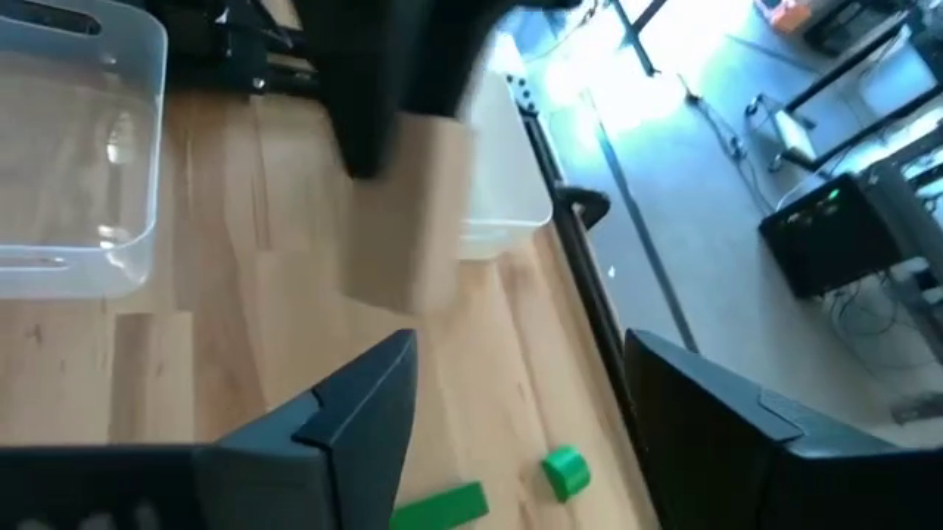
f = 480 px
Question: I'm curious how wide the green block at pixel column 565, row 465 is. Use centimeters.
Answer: Something like 3.4 cm.

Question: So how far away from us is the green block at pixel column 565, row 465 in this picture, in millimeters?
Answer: 399 mm.

